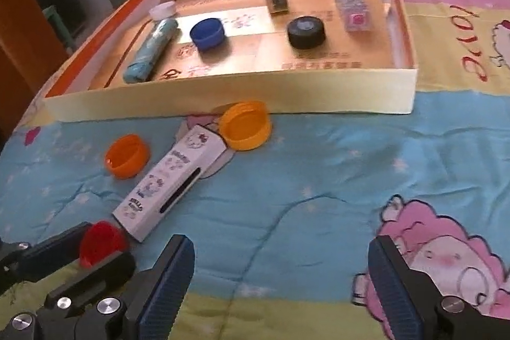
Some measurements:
### Which way, left or right, should the shallow orange-rimmed tray located at (303, 81) be dragged across the image to reach the blue cap located at (206, 34)?
left

### Which way, left or right, should the blue cap located at (206, 34) be dragged across the image to reach the black cap located at (305, 32)?
right

### Would you say the yellow-orange cap located at (244, 124) is narrower than 0.052 m? (Y/N)
Y

### Imagine sliding the yellow-orange cap located at (244, 124) to where the black cap located at (305, 32) is: how far left/right, up/down and forward/back does it go, by the camera's axes?
0.039 m to the right, 0.073 m up and 0.039 m forward

### To get the yellow-orange cap located at (244, 124) to the blue cap located at (206, 34), which way does it have to go in the frame: down or up?
up

